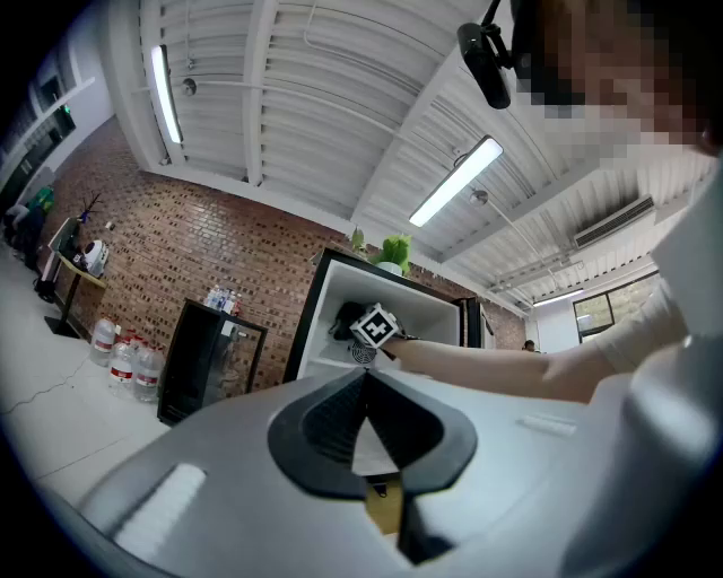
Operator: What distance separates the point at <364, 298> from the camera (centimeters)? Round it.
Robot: 49 cm or so.
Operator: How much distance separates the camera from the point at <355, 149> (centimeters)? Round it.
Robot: I'd estimate 155 cm.
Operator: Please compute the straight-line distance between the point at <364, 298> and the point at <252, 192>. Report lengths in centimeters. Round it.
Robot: Best guess: 247 cm.
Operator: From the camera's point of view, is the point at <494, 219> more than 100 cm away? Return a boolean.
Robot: true
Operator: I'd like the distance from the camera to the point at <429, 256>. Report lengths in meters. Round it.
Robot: I'd estimate 2.76 m.
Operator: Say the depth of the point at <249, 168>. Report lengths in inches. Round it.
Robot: Maybe 67 in.
